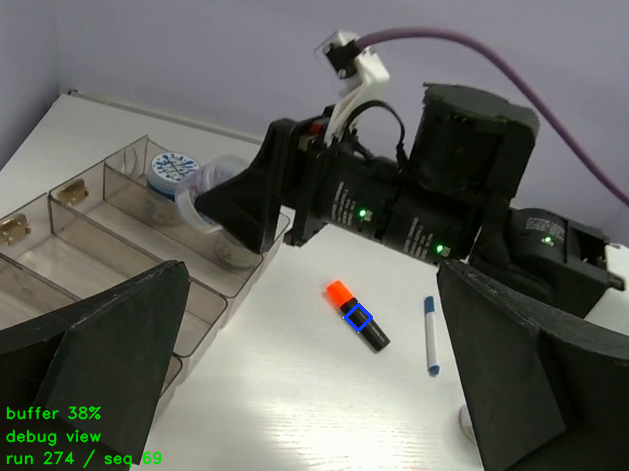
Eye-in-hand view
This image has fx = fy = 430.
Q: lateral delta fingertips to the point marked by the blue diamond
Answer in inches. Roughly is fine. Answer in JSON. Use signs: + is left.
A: {"left_in": -2}
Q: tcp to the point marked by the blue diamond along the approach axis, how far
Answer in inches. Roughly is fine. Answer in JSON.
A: {"answer_in": 6}
